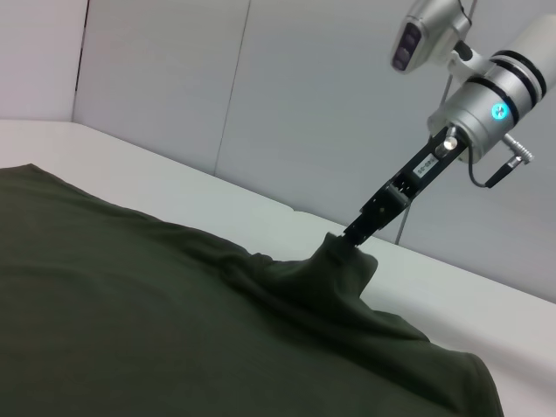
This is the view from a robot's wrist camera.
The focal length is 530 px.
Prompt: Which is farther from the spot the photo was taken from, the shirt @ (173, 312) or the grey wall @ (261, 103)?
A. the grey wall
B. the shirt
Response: A. the grey wall

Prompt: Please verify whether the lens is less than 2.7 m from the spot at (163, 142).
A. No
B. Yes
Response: B. Yes

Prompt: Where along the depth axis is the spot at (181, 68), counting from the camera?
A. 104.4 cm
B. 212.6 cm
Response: A. 104.4 cm

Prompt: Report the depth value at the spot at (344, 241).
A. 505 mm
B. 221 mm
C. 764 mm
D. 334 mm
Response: A. 505 mm

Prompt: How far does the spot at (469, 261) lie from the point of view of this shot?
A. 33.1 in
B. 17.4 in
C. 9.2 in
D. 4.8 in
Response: A. 33.1 in

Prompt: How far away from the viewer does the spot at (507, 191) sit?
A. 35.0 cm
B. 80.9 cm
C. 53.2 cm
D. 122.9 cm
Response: B. 80.9 cm

